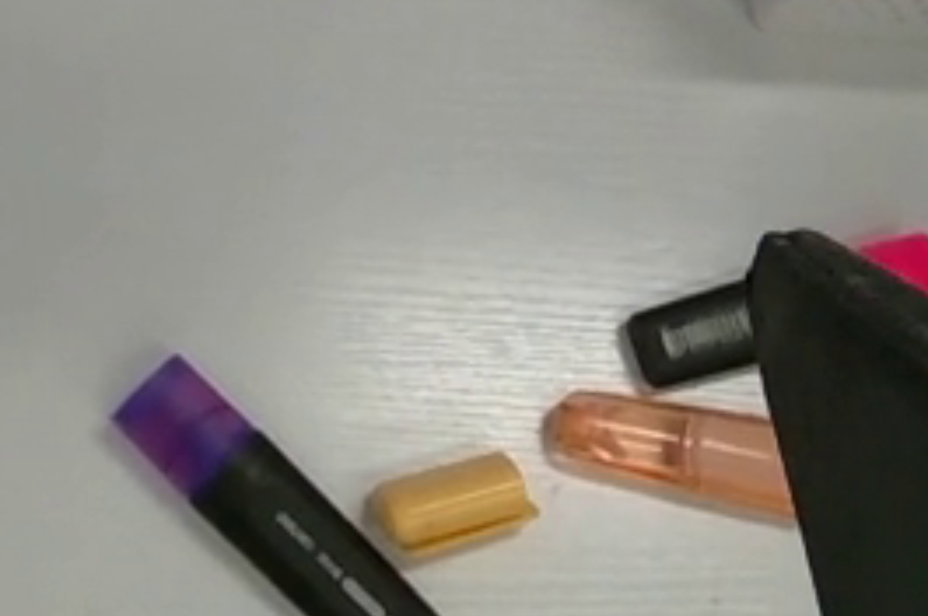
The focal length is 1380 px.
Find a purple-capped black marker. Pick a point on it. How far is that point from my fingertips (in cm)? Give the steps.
Where the fingertips would meet: pixel (341, 257), depth: about 14.9 cm
Purple-capped black marker: pixel (232, 474), depth: about 36.7 cm
Forward = object depth - fingertip depth = 36.7 - 14.9 = 21.8 cm
Right of the fingertips: about -3.8 cm
Down from the fingertips: about 8.2 cm
Total distance = sqrt(forward^2 + right^2 + down^2) = sqrt(21.8^2 + (-3.8)^2 + 8.2^2) = 23.6 cm
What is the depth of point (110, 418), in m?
0.380
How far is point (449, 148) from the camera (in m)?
0.435
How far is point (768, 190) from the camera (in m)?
0.448
